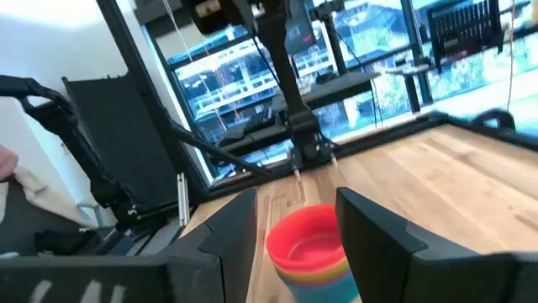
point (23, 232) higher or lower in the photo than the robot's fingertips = lower
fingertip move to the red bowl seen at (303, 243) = right 0.031 metres, down 0.202 metres, forward 0.221 metres
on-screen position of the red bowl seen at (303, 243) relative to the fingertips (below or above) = below
